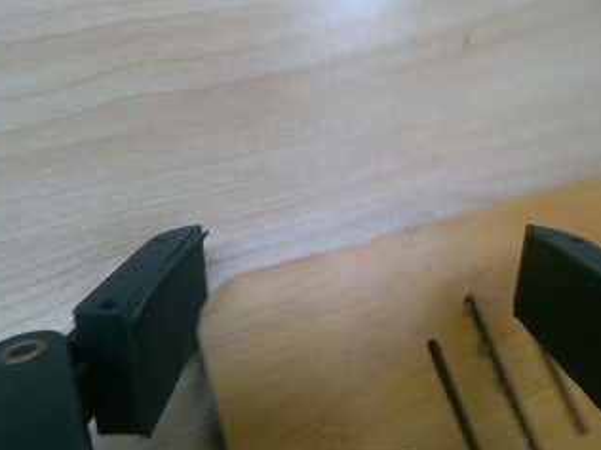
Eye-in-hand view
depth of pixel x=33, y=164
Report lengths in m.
0.110

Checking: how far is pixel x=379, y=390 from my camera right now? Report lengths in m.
0.100

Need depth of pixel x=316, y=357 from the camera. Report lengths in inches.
4.0

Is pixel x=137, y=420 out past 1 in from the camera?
yes

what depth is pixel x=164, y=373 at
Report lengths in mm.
72

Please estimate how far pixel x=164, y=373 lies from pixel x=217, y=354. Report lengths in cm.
2.7

